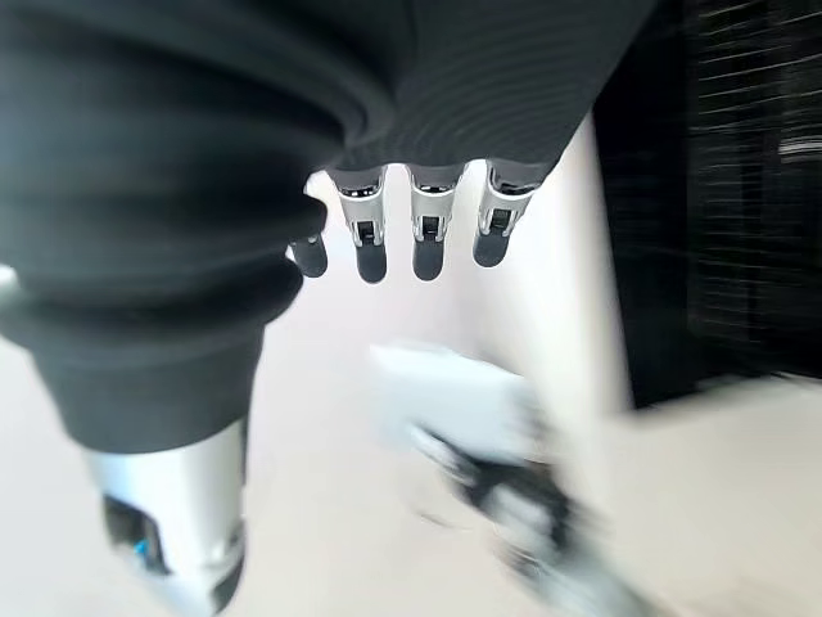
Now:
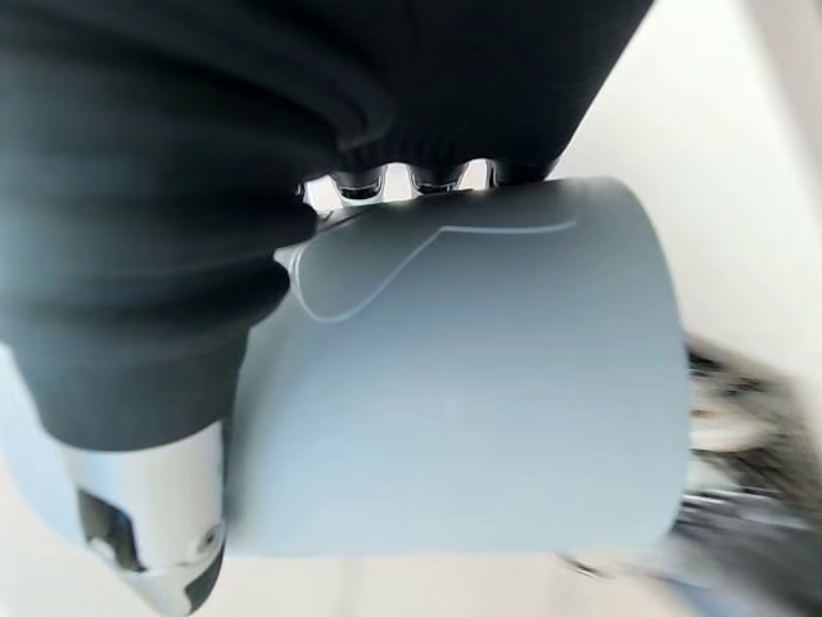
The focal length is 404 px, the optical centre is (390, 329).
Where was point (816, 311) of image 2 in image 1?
[585, 381]
